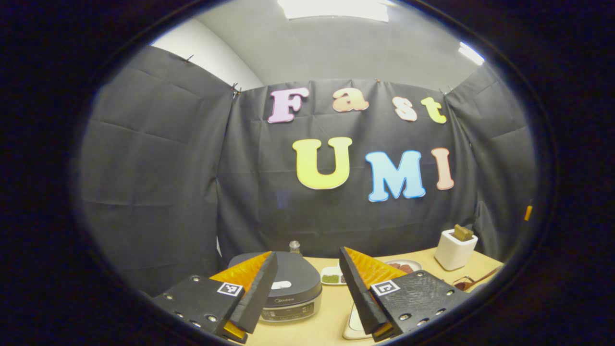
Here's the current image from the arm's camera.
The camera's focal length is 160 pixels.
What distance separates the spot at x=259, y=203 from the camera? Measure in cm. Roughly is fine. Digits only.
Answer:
88
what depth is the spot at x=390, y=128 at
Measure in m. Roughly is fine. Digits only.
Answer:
0.84
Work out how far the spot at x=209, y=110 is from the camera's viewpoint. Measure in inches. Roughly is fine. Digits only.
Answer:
34
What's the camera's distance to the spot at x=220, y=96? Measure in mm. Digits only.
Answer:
965
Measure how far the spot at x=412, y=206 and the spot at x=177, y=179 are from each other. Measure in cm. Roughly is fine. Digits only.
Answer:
136
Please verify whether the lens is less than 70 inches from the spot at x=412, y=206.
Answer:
yes
